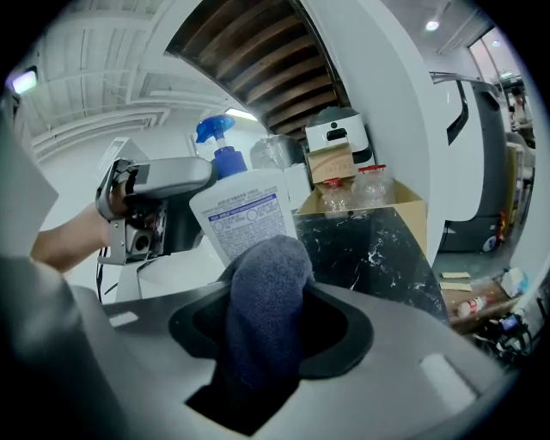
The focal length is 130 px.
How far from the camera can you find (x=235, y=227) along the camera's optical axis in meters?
0.10

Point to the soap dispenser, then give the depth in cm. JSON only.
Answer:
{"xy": [226, 162], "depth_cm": 10.1}

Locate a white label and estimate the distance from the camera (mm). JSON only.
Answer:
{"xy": [247, 219], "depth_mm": 105}

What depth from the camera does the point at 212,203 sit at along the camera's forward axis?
9.8 cm

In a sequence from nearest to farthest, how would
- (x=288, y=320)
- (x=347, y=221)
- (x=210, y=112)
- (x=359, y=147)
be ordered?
1. (x=288, y=320)
2. (x=347, y=221)
3. (x=359, y=147)
4. (x=210, y=112)

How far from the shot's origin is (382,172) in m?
0.63

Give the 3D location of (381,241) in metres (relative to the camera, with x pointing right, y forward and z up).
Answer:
(0.170, 0.166, -0.037)

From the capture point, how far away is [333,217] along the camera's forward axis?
0.956ft

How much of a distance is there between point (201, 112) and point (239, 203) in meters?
3.10

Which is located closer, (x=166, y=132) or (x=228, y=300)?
(x=228, y=300)

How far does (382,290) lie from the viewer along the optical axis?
0.10 m

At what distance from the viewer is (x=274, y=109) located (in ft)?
5.26

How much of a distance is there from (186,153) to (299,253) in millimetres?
2792

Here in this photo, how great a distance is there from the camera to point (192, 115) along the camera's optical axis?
6.536 ft

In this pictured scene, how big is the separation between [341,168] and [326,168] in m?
0.10

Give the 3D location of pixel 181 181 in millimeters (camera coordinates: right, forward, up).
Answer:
(-69, 87, 27)

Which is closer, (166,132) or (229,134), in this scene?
(166,132)

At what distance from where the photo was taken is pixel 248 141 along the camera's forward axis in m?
3.31

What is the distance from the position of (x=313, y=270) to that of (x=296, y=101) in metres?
2.20
